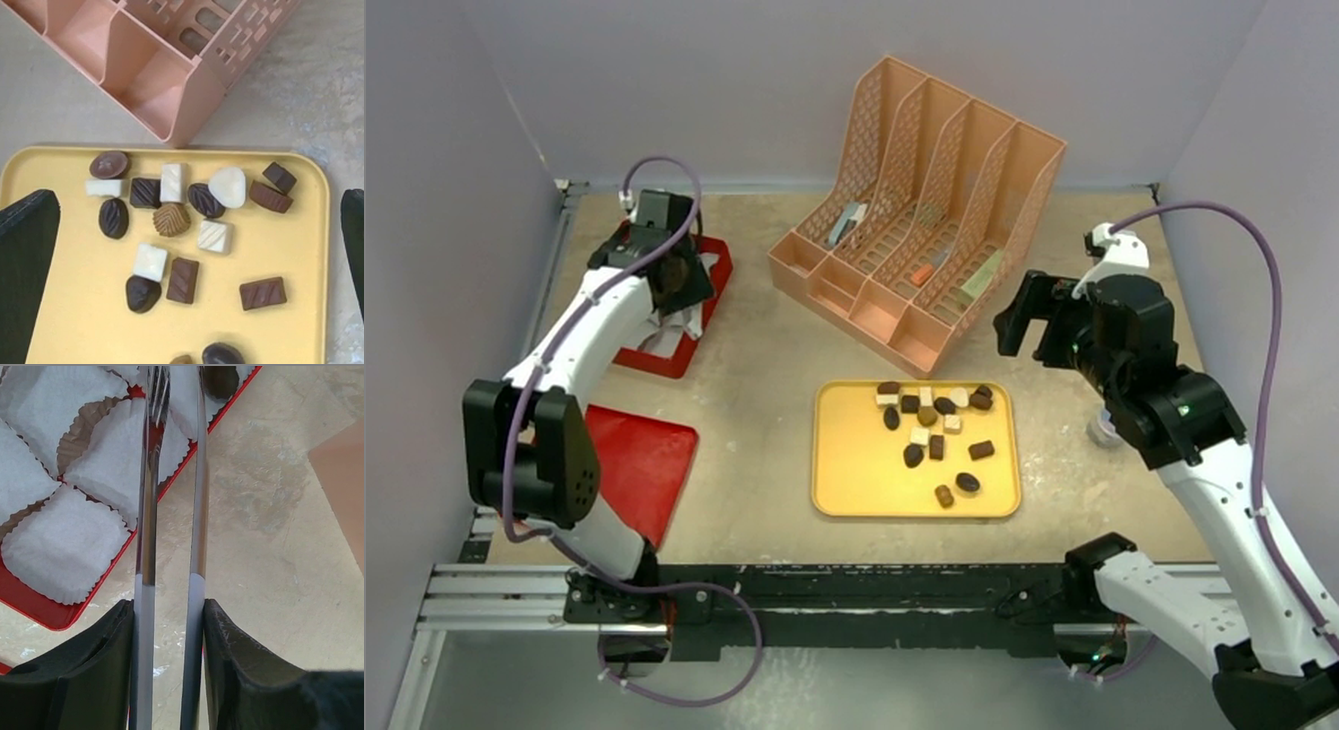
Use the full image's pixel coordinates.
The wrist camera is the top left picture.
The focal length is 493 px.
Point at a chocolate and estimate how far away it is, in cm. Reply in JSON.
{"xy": [171, 219], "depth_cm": 41.3}
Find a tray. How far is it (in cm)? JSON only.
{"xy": [76, 343], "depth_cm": 43.5}
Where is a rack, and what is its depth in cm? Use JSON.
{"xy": [166, 4], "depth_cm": 42.3}
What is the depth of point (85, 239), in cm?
44.9
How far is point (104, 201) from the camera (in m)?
0.438
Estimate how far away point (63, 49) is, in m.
0.453
